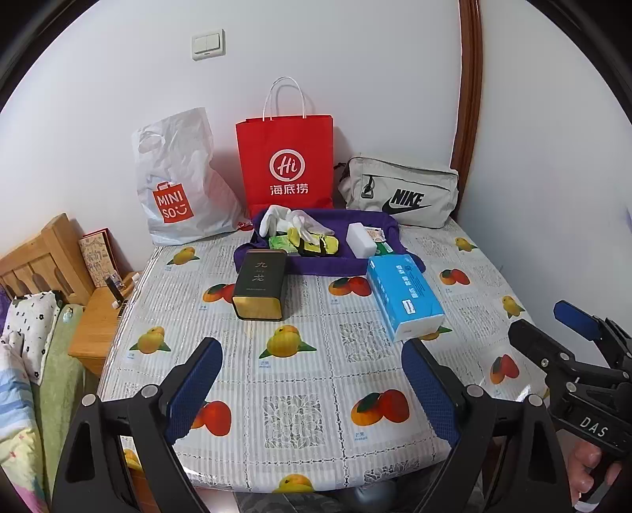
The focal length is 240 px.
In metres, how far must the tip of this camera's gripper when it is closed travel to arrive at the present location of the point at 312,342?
0.26

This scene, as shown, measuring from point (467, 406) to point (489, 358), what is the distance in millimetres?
384

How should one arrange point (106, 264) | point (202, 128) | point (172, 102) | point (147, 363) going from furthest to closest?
point (106, 264)
point (172, 102)
point (202, 128)
point (147, 363)

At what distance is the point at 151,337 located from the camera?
1.195 feet

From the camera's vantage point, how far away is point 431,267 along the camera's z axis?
1.657 feet

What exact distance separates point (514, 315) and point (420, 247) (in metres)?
0.29

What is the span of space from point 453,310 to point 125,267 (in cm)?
107.5

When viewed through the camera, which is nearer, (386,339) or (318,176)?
(386,339)

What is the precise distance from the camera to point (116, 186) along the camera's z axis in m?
0.56

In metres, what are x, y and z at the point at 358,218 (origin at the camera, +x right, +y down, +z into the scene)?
(0.124, -0.149, 0.623)

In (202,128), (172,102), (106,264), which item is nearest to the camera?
(202,128)

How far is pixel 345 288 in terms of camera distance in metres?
0.46

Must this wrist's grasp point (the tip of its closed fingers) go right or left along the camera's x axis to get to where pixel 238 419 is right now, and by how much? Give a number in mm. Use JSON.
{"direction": "left", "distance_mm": 100}

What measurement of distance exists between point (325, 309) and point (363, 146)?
0.53 metres

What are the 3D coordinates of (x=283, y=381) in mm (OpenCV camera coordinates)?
(-42, 155, 323)

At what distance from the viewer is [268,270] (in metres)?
0.41

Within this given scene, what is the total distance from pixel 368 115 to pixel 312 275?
0.51 meters

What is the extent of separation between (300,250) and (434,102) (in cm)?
67.1

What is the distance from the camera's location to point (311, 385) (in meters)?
0.32

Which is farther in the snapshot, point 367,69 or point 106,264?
point 106,264

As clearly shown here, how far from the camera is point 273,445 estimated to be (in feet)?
0.82

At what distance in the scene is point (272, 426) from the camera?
0.27 metres

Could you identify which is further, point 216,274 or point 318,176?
point 318,176

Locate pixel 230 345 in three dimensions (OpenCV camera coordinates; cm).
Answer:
(-13.3, 11.6, 36.8)

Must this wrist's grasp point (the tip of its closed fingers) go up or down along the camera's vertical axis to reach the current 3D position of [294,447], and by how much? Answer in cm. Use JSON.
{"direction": "down", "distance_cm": 18.6}

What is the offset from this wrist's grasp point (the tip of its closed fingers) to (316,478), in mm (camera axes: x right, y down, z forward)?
(6, 215, 88)

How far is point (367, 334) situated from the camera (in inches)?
15.17
